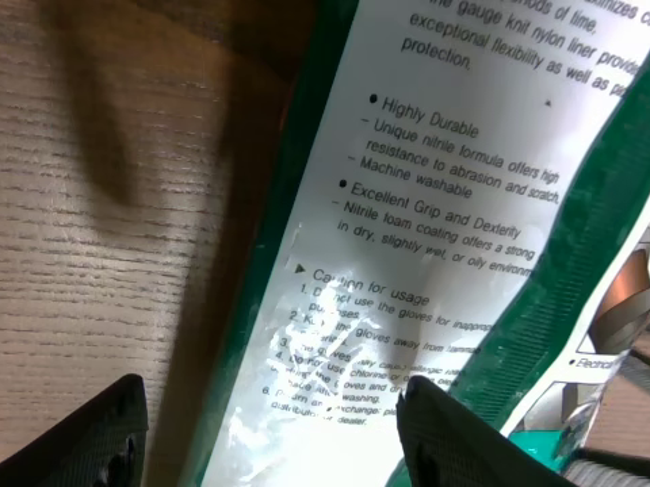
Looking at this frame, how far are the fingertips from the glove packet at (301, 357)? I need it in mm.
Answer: 18 millimeters.
